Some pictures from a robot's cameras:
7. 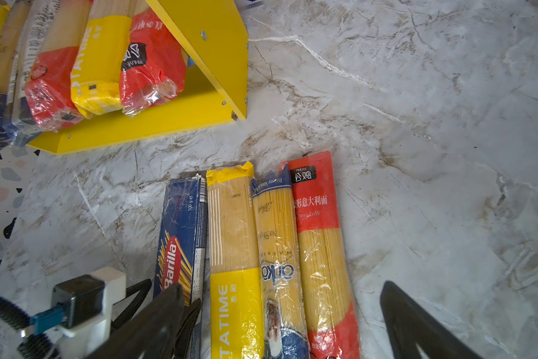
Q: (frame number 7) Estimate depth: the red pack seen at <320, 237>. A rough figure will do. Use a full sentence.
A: Along the camera's viewing axis, the red pack seen at <320, 237> is 26cm out.
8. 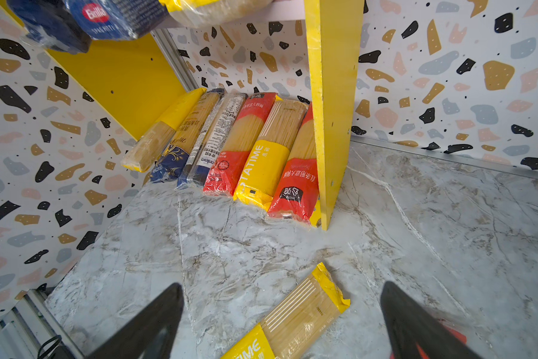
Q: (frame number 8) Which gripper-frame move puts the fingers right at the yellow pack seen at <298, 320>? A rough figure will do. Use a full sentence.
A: My fingers reach the yellow pack seen at <298, 320> once I move 3cm right, 29cm down and 15cm forward.
